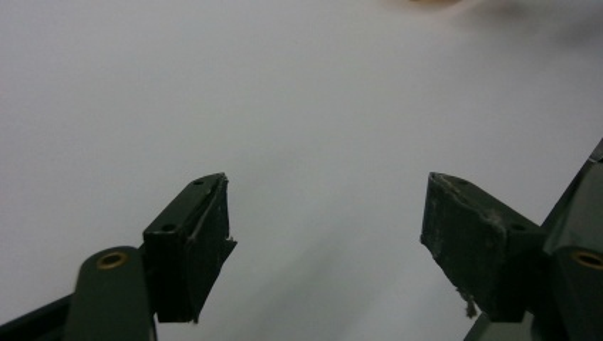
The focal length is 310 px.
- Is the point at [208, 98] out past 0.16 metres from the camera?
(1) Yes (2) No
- 1
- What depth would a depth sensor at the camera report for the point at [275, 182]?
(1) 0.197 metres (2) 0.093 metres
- 1
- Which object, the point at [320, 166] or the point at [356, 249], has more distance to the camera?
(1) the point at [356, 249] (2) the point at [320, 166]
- 2
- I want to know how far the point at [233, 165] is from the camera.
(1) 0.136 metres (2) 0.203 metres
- 2
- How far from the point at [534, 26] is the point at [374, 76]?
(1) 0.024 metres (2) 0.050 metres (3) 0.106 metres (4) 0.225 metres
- 4
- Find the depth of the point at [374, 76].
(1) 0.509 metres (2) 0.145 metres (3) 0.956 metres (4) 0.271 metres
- 4
